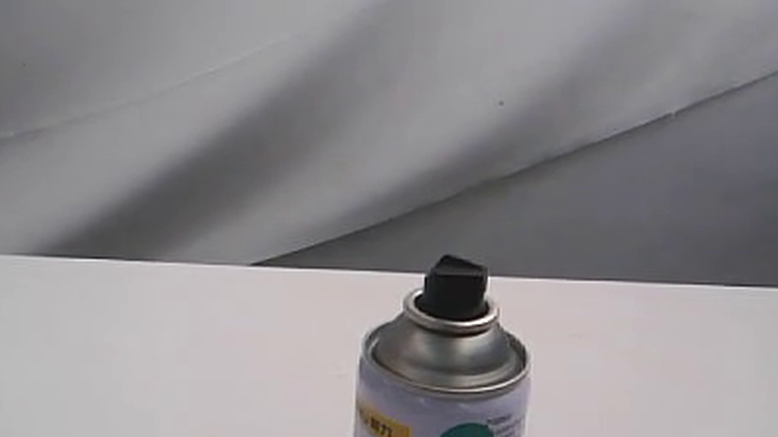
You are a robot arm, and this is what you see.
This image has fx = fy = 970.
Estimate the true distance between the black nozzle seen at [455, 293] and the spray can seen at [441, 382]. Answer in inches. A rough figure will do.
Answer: Straight line: 1 in.
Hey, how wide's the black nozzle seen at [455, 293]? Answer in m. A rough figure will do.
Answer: Around 0.02 m, I'd say.
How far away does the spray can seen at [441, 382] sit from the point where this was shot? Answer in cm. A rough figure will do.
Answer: 31 cm, roughly.
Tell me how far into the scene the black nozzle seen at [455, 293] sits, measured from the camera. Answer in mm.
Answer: 318 mm, roughly.
